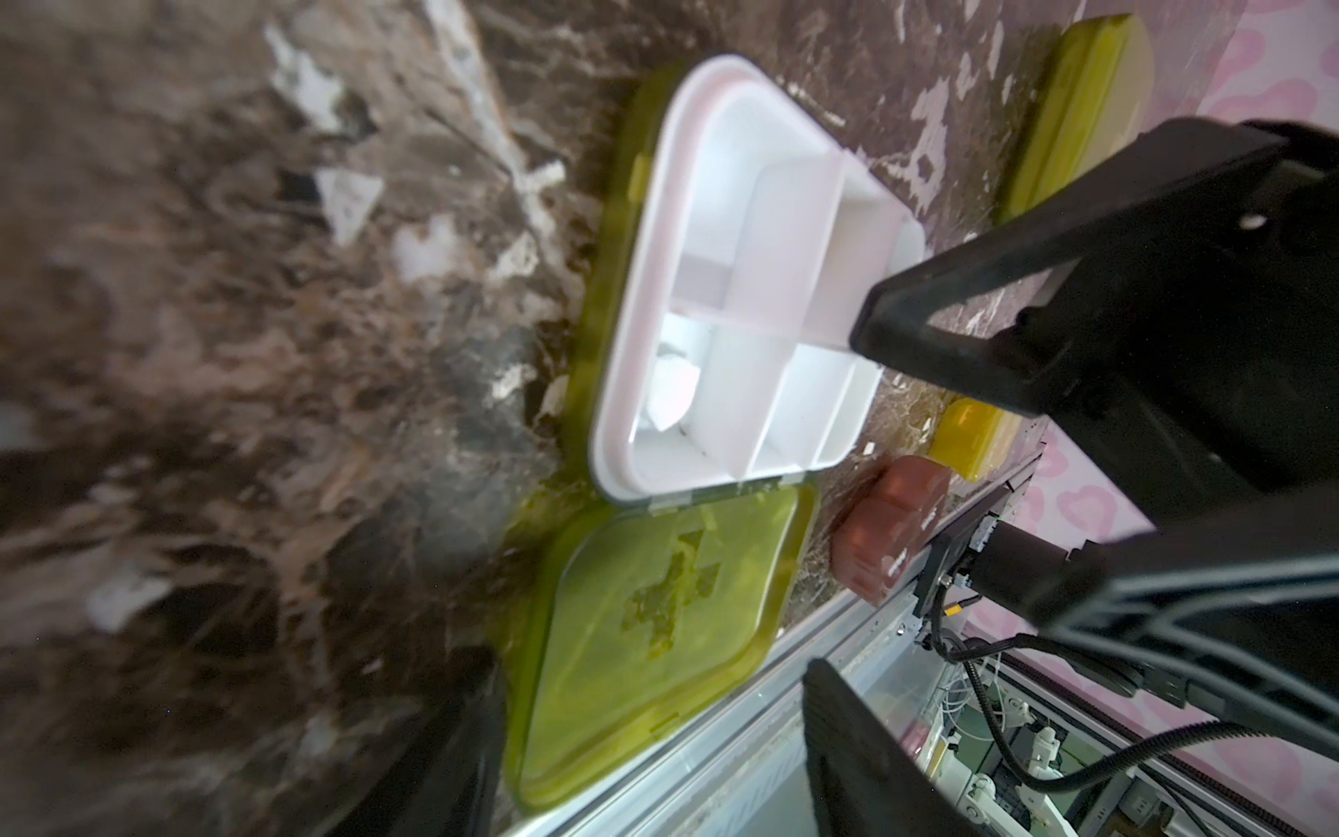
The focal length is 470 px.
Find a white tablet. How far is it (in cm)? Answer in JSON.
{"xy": [670, 392], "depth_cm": 8.8}
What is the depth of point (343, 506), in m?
0.065
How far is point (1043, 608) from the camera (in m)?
0.062
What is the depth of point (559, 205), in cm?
7.0
